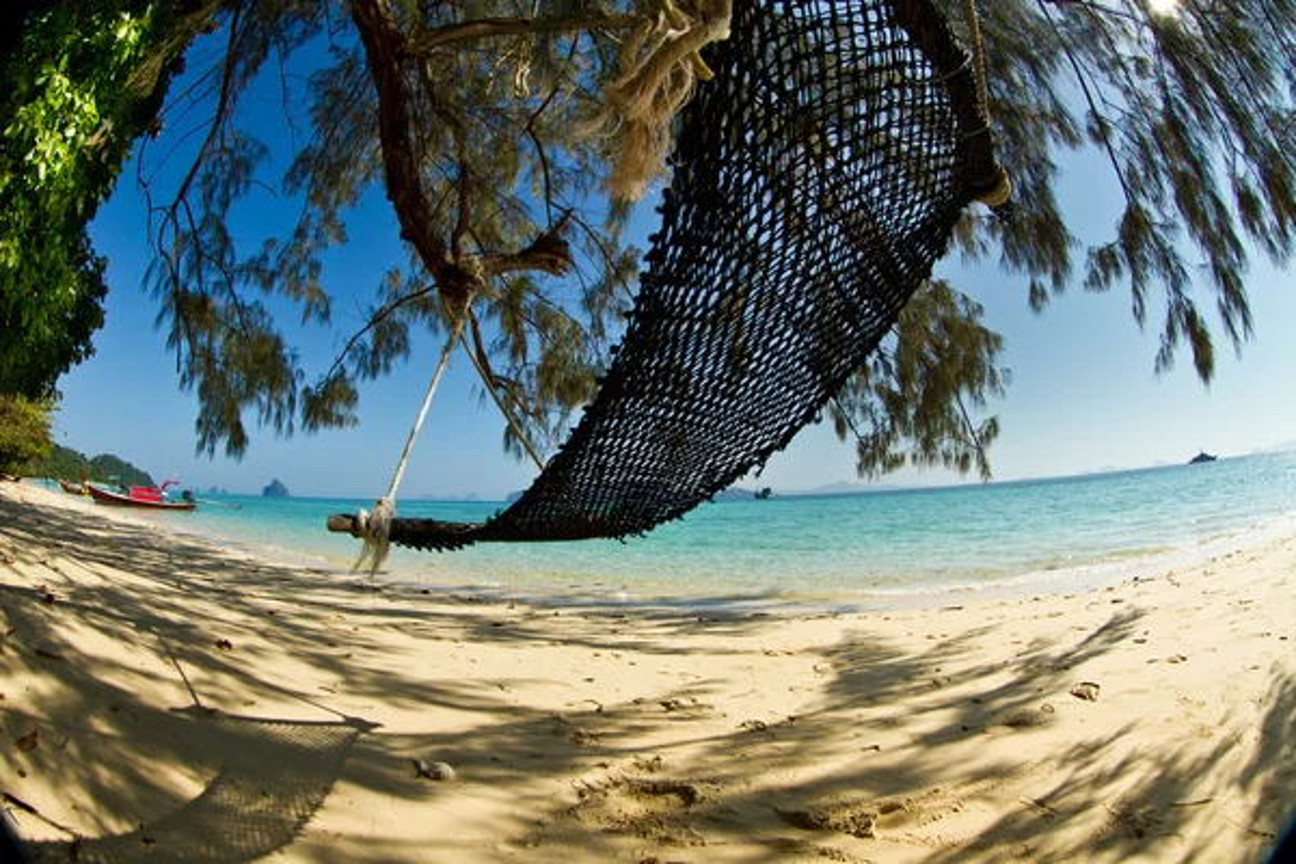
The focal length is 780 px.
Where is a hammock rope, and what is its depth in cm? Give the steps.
Location: (387, 504)
Edges: (361, 569), (465, 305)
Size in the image = √((465 - 361)² + (569 - 305)²) = 284 px
Real size ≈ 100.0 cm
Distance = focal length × real size / size in the image = 780 × 100.0 / 284 = 274.6 cm
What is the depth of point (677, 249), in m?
2.557
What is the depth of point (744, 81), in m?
2.429
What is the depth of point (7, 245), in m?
3.046
